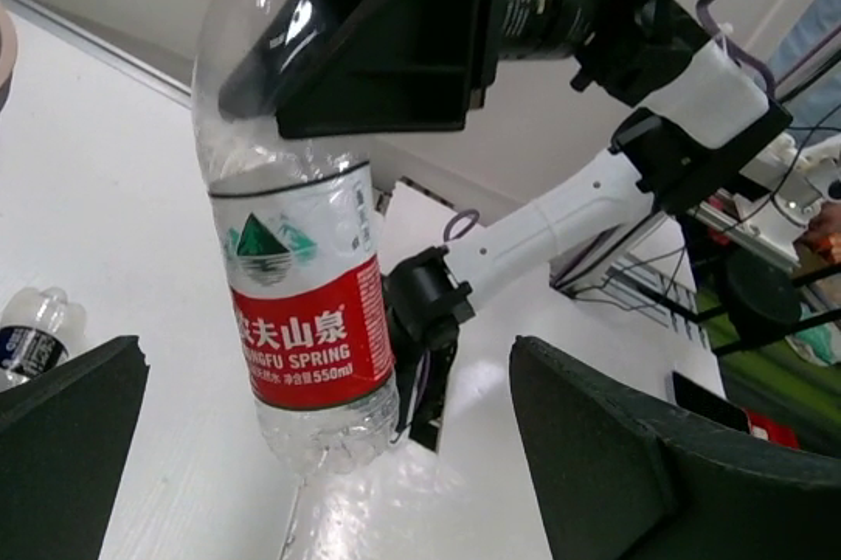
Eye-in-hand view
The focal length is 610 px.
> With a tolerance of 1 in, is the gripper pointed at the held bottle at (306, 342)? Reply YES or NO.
NO
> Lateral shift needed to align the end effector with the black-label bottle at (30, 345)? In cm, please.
left 23.9 cm
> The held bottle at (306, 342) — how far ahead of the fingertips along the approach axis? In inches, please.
1.9 in
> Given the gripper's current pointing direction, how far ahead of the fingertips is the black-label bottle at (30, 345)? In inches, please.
6.9 in
